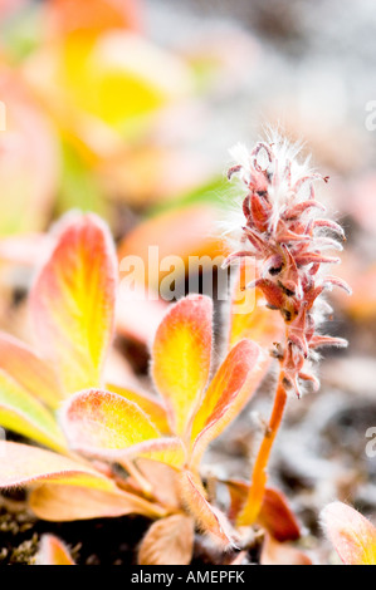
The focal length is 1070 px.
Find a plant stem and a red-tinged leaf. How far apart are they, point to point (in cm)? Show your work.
Plant stem: pixel (263, 460), depth ≈ 13.2 cm
Red-tinged leaf: pixel (77, 303), depth ≈ 14.7 cm
Difference in the image plane ≈ 3.1 cm
Depth difference = 14.7 - 13.2 = 1.5 cm
Straight-line distance = √(difference in the image plane² + depth difference²) = √(3.1² + 1.5²) = 3.4 cm
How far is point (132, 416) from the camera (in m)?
0.13
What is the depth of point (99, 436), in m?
0.12
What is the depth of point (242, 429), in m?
0.18
